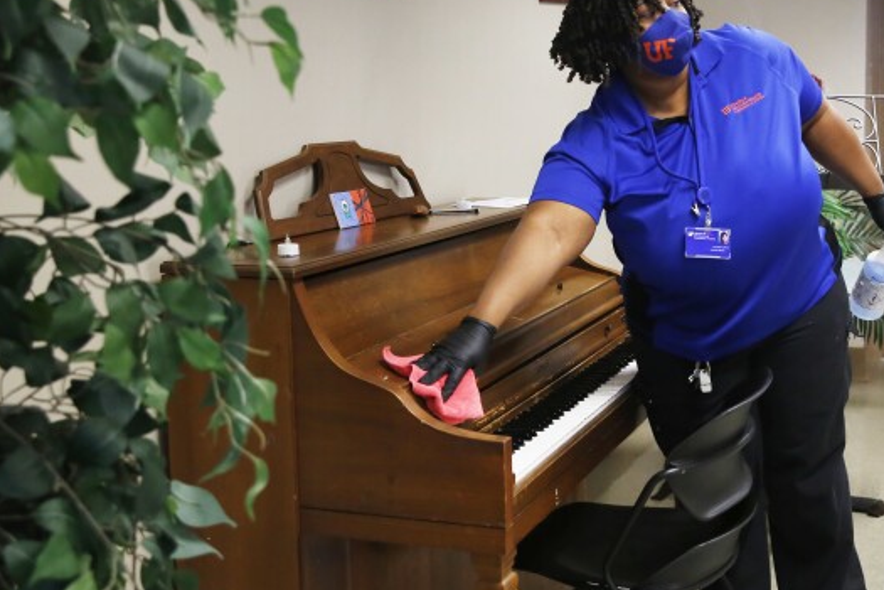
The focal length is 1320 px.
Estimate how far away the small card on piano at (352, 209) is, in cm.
286.1
